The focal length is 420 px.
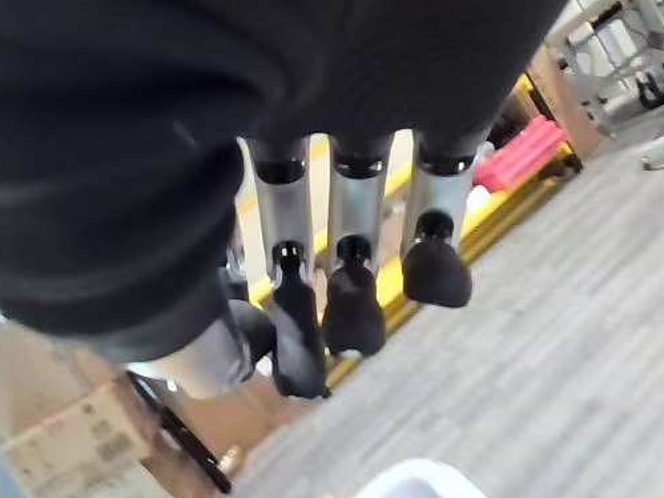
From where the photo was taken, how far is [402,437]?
47.31 inches

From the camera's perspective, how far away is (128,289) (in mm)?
64

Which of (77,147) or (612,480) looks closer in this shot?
(77,147)

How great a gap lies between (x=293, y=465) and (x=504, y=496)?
79.8 centimetres

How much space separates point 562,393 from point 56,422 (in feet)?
4.883

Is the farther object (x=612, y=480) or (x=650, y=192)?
(x=650, y=192)

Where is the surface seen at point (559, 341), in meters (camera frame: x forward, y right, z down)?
(1.179, 0.620, 0.256)

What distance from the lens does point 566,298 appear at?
1.338 meters

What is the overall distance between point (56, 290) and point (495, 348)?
1.419m

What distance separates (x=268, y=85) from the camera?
2.59 inches

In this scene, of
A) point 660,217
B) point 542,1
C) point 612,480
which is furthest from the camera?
point 660,217

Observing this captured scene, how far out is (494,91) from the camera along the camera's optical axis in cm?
9.2

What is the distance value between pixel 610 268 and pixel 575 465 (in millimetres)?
732

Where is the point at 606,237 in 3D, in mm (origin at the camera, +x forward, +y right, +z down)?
(1520, 934, -33)

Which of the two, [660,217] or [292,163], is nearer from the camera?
[292,163]

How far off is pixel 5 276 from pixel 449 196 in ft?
0.353

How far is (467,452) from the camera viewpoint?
3.306 ft

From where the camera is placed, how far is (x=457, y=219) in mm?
130

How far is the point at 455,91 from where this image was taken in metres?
0.088

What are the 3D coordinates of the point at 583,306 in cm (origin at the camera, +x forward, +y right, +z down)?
(125.0, 71.8, 17.0)

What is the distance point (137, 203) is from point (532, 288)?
64.24 inches

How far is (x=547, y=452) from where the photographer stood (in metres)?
0.883

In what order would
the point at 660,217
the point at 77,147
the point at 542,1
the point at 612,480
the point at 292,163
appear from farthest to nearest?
the point at 660,217, the point at 612,480, the point at 292,163, the point at 542,1, the point at 77,147
